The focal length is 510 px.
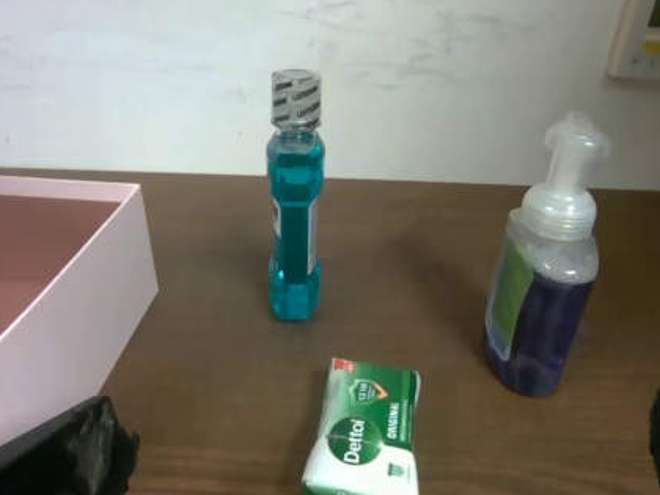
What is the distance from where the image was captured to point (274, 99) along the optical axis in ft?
1.06

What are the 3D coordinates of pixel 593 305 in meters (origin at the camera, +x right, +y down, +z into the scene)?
(0.224, 0.049, 0.418)

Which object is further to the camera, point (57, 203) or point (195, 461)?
point (57, 203)

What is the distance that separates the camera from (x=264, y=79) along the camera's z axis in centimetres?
57.0

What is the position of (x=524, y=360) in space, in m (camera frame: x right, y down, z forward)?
(0.124, 0.072, 0.317)

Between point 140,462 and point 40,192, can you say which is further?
point 40,192

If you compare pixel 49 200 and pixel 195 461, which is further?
pixel 49 200

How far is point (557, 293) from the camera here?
0.29 meters

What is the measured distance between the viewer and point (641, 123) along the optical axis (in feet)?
1.93

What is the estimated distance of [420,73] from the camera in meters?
0.56

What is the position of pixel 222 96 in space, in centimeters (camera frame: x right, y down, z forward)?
(-12.0, -17.0, 58.0)

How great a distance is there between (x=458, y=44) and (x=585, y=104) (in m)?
0.17

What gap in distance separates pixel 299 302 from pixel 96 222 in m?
0.16

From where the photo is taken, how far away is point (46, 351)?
264mm

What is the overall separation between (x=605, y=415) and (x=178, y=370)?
27.9cm

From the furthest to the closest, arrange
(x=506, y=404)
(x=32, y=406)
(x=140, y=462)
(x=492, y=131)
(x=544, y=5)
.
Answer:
(x=492, y=131), (x=544, y=5), (x=506, y=404), (x=140, y=462), (x=32, y=406)

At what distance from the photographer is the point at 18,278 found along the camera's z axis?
0.42 metres

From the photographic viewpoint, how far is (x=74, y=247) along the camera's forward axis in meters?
0.40

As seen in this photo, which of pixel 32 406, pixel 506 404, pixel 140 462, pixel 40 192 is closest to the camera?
pixel 32 406

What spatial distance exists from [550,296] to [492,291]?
0.06 meters

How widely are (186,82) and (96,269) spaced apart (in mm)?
327

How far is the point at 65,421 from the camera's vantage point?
8.5 cm

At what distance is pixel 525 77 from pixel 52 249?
502 mm
